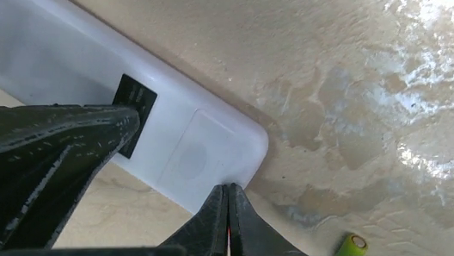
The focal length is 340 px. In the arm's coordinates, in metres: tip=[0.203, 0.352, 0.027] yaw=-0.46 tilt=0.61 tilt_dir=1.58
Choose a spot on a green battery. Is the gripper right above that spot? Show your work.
Green battery: pixel (354, 246)
Going straight down, the gripper lands at: (240, 177)
Gap right in the picture: about 0.056 m
Gap up in the picture: about -0.026 m
Picture right, in the arm's axes = (cos(yaw), sin(yaw)) = (cos(-0.46), sin(-0.46)) = (0.896, -0.444)
Picture up, in the arm's axes = (-sin(yaw), cos(yaw)) = (0.444, 0.896)
Move = gap right * picture right + gap up * picture up = 0.056 * (0.896, -0.444) + (-0.026) * (0.444, 0.896) = (0.039, -0.048) m
New position = tip + move = (0.203, 0.352) + (0.039, -0.048) = (0.242, 0.304) m
Distance to move = sqrt(0.039^2 + (-0.048)^2) = 0.062 m
Lined up (within 0.02 m)? 0.062 >= 0.02, so no
